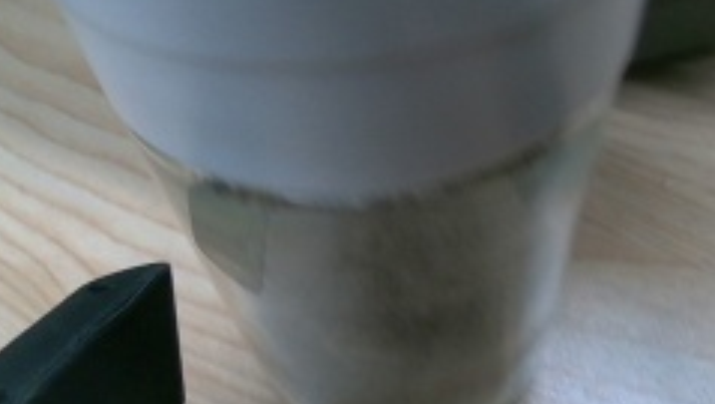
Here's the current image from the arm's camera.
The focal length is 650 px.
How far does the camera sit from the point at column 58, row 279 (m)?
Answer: The point at column 58, row 279 sits about 0.117 m away.
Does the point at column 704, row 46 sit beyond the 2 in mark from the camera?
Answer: yes
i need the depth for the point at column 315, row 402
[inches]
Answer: About 3.3 in.
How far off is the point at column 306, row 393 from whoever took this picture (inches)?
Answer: 3.3 in.
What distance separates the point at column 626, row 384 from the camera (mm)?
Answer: Close to 88 mm.
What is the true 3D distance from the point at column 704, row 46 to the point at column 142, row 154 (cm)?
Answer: That's roughly 11.5 cm.
